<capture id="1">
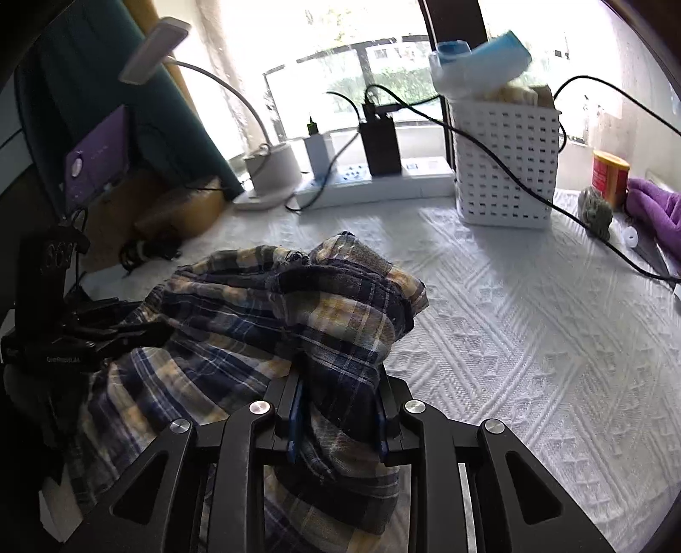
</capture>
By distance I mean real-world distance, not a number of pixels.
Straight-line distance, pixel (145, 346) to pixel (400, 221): twenty-four centimetres.
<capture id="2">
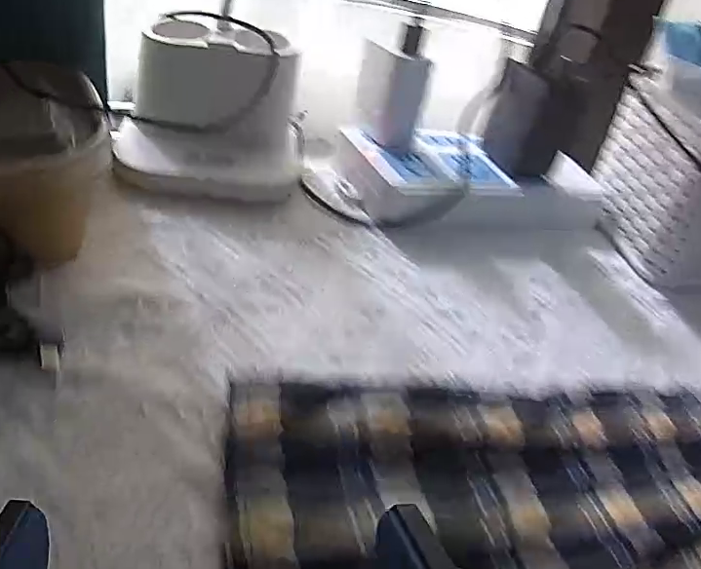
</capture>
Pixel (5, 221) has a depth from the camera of nineteen centimetres.
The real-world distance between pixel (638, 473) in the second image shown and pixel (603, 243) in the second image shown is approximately nineteen centimetres.
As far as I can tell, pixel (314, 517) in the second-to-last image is eight centimetres from the camera.
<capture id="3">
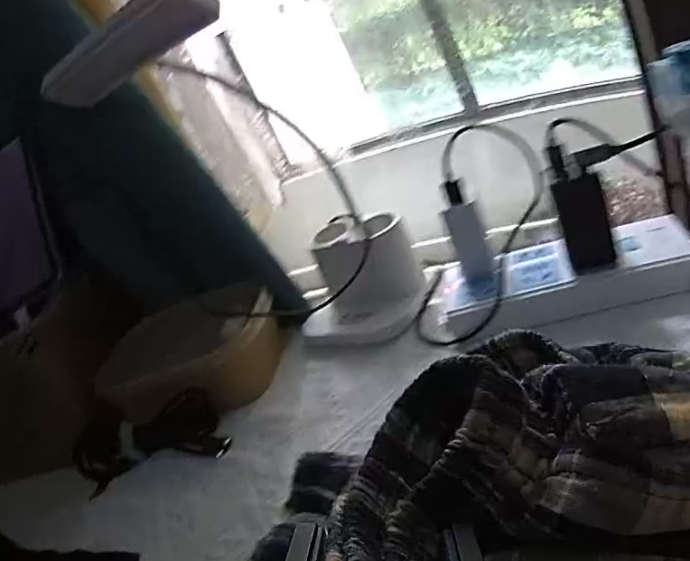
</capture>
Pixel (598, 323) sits thirty-four centimetres from the camera.
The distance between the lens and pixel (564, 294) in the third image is thirty-five centimetres.
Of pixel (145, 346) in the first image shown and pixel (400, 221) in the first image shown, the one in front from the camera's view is pixel (145, 346) in the first image shown.
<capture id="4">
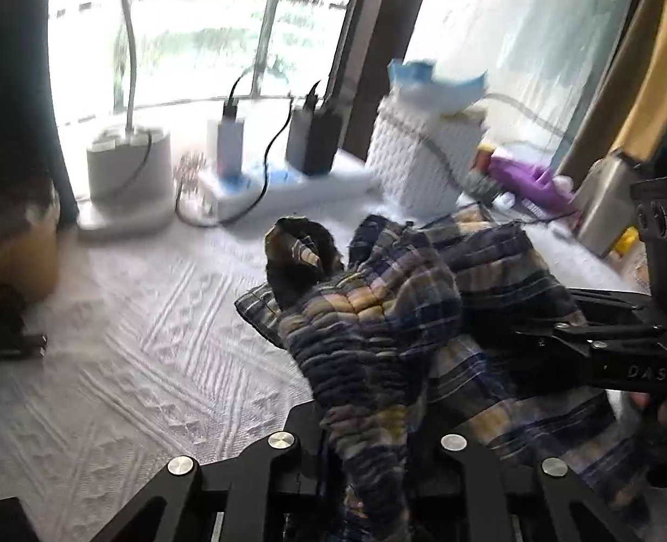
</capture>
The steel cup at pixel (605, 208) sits thirty-four centimetres from the camera.
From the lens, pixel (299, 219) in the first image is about twenty-nine centimetres away.
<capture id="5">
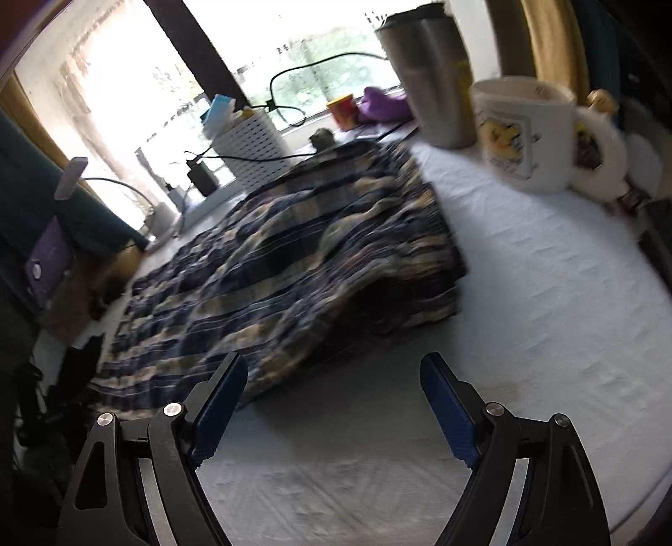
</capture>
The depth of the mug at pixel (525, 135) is twelve centimetres.
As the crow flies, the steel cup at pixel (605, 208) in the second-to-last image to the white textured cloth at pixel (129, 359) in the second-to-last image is fifty-five centimetres.
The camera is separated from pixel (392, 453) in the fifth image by eleven centimetres.
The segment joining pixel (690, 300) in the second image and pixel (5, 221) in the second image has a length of forty-one centimetres.
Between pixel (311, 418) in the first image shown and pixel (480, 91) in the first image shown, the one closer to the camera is pixel (311, 418) in the first image shown.
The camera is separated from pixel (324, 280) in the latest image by fourteen centimetres.
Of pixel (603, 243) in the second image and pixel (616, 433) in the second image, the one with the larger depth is pixel (603, 243) in the second image.
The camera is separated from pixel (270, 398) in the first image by eight centimetres.
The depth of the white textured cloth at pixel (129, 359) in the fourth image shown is seventeen centimetres.
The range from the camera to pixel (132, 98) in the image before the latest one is twenty-four centimetres.
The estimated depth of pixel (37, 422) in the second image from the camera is seventeen centimetres.
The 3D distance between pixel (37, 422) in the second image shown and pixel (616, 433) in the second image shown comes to twenty-four centimetres.
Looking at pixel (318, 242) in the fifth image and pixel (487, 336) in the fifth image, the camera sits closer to pixel (487, 336) in the fifth image.
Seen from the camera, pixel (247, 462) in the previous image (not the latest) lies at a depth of seven centimetres.
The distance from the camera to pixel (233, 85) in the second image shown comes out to thirty centimetres.
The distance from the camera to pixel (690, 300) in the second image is thirty-seven centimetres.
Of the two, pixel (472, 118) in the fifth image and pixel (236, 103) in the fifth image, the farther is pixel (236, 103) in the fifth image.
